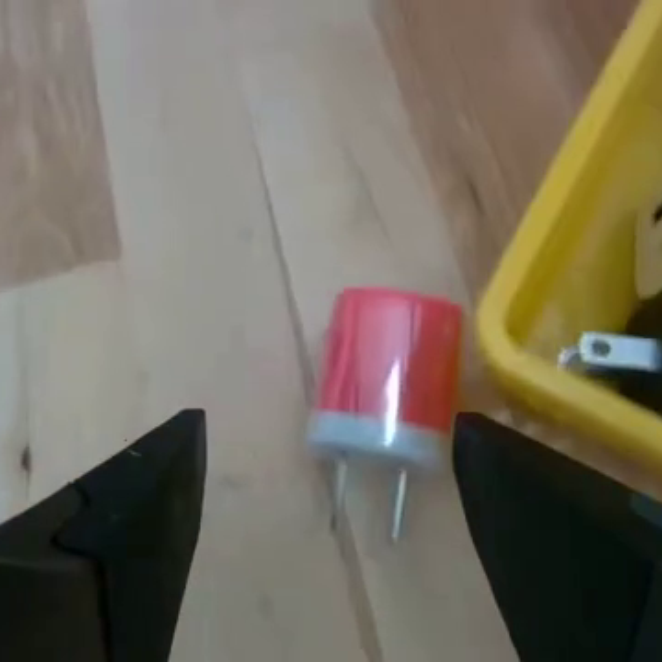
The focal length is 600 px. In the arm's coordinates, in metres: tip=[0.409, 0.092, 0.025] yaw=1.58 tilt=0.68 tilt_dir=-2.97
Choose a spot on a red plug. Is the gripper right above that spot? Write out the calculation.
Red plug: pixel (390, 374)
Spot straight below the gripper: (335, 447)
Offset right in the image ≈ 0.011 m
Offset up in the image ≈ 0.015 m
Image right, in the arm's axes = (cos(yaw), sin(yaw)) = (cos(1.58), sin(1.58)) = (-0.009, 1.000)
Image up, in the arm's axes = (-sin(yaw), cos(yaw)) = (-1.000, -0.009)
Move = offset right × image right + offset up × image up = 0.011 × (-0.009, 1.000) + 0.015 × (-1.000, -0.009) = (-0.015, 0.011) m
Target = tip + move = (0.409, 0.092) + (-0.015, 0.011) = (0.394, 0.103) m
Distance to move = √((-0.015)² + 0.011²) = 0.019 m
Lined up (within 0.02 m)? 0.019 < 0.02, so yes
